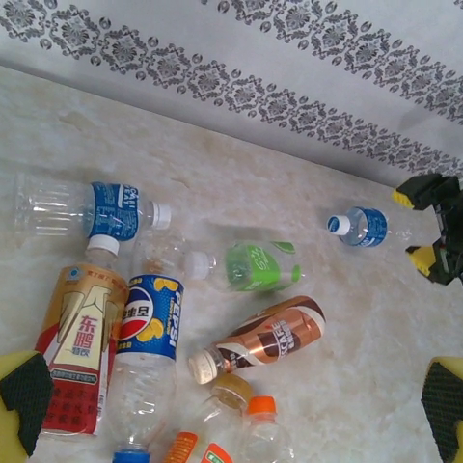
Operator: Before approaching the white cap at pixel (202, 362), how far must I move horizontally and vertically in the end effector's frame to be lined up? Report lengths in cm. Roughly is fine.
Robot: Left: 3 centimetres; down: 22 centimetres.
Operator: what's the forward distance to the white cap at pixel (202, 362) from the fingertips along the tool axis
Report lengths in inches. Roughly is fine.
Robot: 9 inches.
